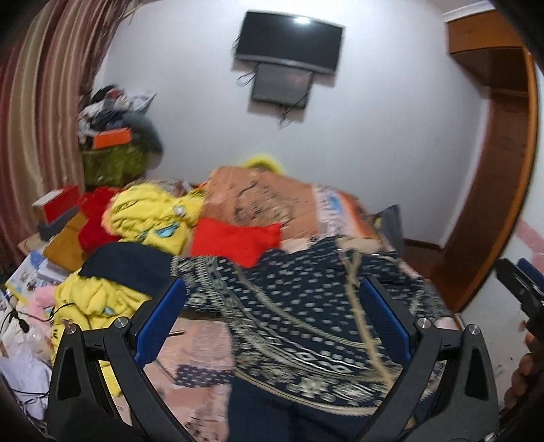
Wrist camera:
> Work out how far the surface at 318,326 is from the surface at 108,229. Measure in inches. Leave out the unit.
21.9
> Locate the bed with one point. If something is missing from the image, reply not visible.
201,343
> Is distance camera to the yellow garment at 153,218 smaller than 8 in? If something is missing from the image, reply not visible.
no
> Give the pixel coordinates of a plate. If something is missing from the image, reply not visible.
not visible
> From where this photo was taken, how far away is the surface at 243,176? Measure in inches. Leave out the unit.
30.6
